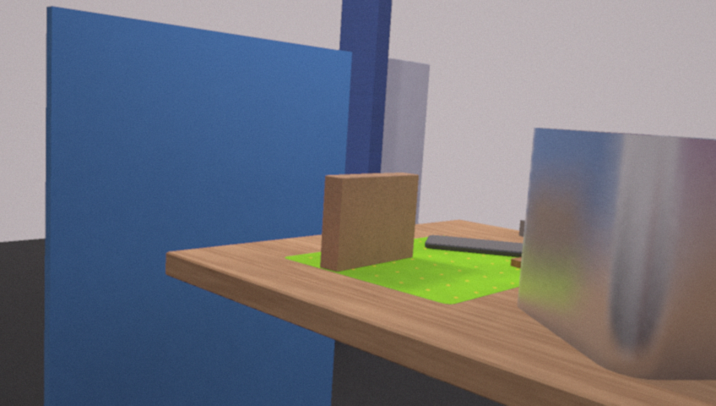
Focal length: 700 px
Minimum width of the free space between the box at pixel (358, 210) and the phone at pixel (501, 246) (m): 0.07 meters
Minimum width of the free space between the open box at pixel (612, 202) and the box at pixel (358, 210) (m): 0.20 meters
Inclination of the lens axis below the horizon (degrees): 7°
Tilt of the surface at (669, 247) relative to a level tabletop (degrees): 90°
